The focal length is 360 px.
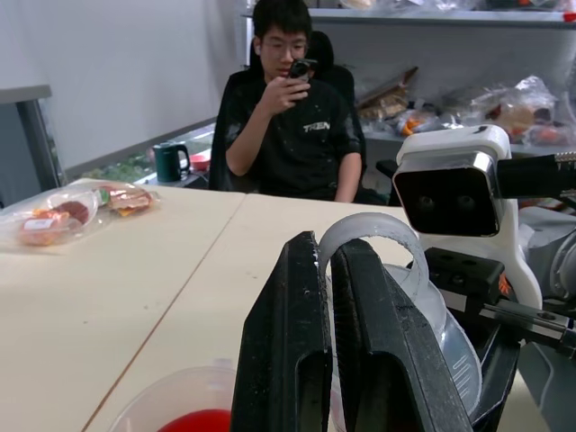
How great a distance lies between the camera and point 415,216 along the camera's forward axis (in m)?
0.167

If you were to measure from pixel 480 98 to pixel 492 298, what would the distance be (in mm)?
1515

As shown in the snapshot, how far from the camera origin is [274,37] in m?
1.065

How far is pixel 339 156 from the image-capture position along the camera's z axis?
3.794 ft

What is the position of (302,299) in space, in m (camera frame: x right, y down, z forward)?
(0.003, 0.016, 0.067)

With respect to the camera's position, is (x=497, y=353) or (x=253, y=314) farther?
(x=497, y=353)

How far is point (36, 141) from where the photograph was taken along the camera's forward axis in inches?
34.78

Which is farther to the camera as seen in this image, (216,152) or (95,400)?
(216,152)

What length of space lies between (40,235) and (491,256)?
1.812ft

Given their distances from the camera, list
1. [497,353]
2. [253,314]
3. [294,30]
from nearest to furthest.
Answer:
[253,314] < [497,353] < [294,30]

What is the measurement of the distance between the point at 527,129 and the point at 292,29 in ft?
3.124

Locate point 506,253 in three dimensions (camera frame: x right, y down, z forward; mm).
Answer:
(101, 17, 163)

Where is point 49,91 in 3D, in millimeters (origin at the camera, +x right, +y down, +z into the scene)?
(-593, -315, 879)

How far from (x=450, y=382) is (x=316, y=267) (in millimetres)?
32

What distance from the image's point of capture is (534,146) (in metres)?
1.317

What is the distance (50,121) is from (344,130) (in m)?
0.826

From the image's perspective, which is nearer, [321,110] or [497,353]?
[497,353]

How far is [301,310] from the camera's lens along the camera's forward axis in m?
0.065

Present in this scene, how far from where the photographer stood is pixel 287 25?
41.07 inches

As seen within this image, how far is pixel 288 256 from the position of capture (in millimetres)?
83

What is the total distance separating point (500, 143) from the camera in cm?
14.0

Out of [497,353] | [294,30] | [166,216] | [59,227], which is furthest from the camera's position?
[294,30]

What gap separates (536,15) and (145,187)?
138.3 centimetres
